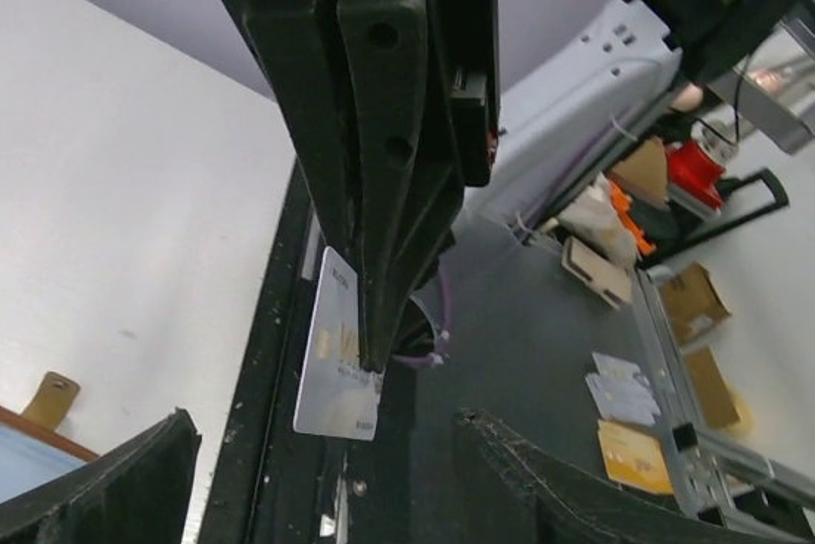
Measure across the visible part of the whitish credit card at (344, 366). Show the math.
True span ~ 5.2 cm
Edges: (333, 435), (358, 285)
Apparent span = sqrt((358 - 333)**2 + (435 - 285)**2) = 152 px
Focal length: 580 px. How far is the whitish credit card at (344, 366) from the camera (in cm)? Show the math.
Distance from the camera = focal length * true span / apparent span = 580 * 5.2 / 152 = 19.8 cm
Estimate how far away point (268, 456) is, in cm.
42.5
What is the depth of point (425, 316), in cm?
59.2
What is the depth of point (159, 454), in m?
0.120
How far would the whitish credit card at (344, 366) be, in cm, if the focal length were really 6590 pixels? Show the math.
Distance from the camera = focal length * true span / apparent span = 6590 * 5.2 / 152 = 225.4 cm
